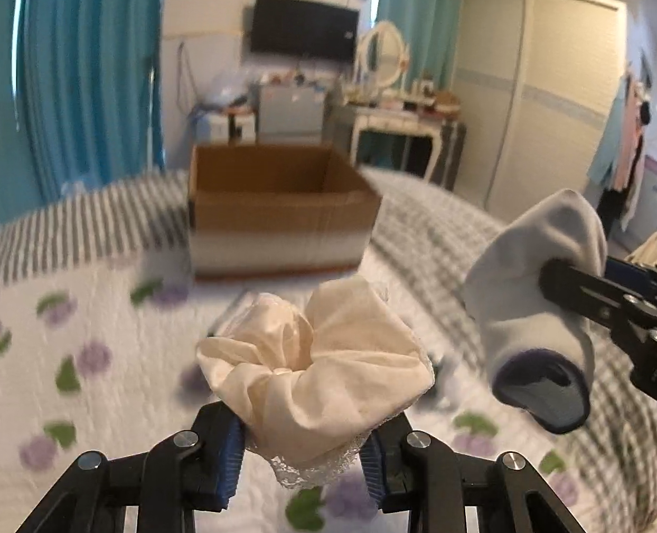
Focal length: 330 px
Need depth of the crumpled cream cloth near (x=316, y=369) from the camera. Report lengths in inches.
3.4 in
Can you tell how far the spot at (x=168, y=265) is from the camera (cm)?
37.7 cm
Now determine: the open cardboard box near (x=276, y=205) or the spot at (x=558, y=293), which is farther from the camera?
the open cardboard box near (x=276, y=205)
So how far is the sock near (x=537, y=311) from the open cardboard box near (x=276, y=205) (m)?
0.265 m
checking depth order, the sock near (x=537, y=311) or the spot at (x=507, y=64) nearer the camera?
the sock near (x=537, y=311)
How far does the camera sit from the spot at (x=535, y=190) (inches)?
77.4 in
